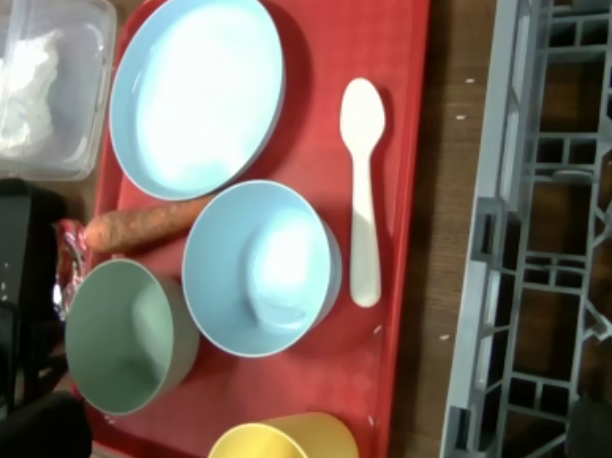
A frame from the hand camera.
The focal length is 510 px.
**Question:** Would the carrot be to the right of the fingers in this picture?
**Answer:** No.

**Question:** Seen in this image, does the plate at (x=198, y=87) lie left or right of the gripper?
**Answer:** Left.

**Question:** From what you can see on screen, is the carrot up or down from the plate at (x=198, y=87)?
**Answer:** Down.

